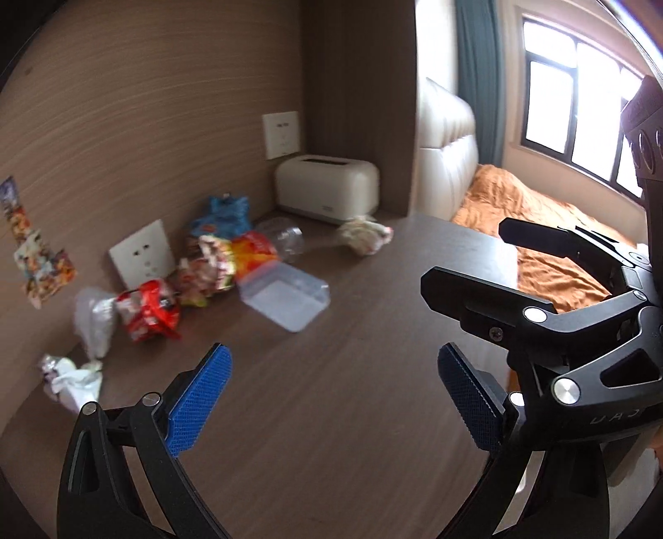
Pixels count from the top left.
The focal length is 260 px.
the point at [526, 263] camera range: 761 millimetres
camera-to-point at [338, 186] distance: 362 millimetres
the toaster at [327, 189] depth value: 374 millimetres
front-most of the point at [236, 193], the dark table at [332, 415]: the dark table at [332, 415]
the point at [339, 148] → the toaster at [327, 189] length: 126 millimetres
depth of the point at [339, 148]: 436 millimetres
